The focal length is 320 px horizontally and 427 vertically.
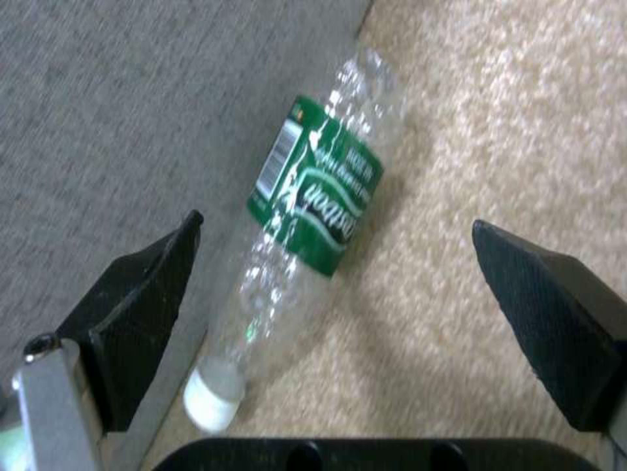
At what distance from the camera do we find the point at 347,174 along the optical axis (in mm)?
156

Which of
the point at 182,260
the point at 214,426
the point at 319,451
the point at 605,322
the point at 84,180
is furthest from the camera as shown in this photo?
the point at 214,426

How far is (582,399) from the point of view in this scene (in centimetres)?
7.4

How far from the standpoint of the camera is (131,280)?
0.278 ft

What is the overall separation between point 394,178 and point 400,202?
0.045 ft

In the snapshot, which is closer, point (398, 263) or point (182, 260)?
point (182, 260)

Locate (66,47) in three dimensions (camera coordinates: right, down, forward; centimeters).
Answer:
(-9.7, -5.5, 12.4)

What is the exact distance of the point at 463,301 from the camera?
0.523ft

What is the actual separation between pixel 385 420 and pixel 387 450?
0.124m

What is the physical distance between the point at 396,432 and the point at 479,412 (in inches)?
1.53

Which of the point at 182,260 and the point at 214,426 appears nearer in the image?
the point at 182,260

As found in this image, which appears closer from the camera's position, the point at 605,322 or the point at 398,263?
the point at 605,322

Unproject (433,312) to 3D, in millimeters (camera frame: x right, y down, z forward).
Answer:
(61, 29, 165)

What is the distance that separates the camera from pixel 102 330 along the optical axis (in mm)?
70

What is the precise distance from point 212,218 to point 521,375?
17.7 centimetres

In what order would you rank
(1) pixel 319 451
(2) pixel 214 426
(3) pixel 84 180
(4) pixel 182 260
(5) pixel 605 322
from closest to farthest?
(1) pixel 319 451 < (5) pixel 605 322 < (4) pixel 182 260 < (3) pixel 84 180 < (2) pixel 214 426

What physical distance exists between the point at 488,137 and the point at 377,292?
90 mm

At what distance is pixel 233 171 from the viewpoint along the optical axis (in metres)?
0.203

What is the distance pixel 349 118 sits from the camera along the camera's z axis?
0.160 m

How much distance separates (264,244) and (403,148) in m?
0.101

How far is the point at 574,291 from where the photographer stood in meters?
0.078

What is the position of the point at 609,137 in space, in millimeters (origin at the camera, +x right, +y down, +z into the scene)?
(139, -35, 150)

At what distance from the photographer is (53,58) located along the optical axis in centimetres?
12.2
